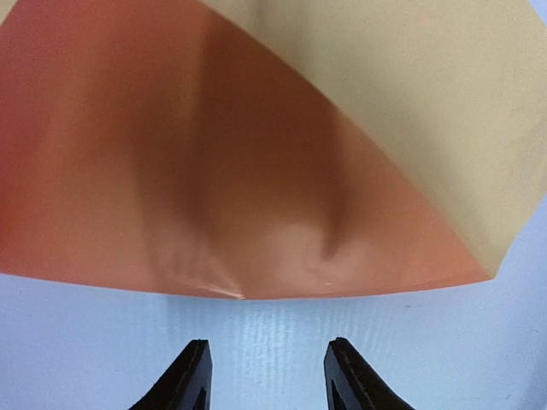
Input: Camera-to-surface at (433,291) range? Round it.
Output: 6 inches
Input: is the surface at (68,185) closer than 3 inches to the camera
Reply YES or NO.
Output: NO
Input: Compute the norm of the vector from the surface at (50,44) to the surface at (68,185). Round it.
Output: 4 inches
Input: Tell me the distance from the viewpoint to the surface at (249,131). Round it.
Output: 5 inches
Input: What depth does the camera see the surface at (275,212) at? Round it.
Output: 5 inches
